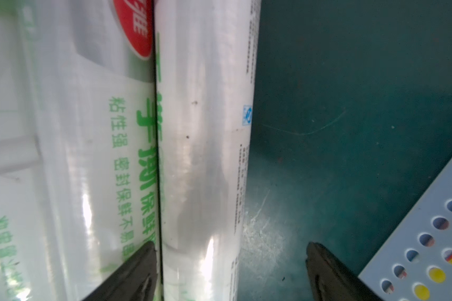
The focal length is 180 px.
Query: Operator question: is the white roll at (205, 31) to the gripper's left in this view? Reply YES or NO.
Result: YES
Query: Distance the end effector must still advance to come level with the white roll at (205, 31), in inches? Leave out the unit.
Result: 0.7
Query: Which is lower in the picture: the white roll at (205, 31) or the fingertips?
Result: the fingertips
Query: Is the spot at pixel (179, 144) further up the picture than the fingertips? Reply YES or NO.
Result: YES
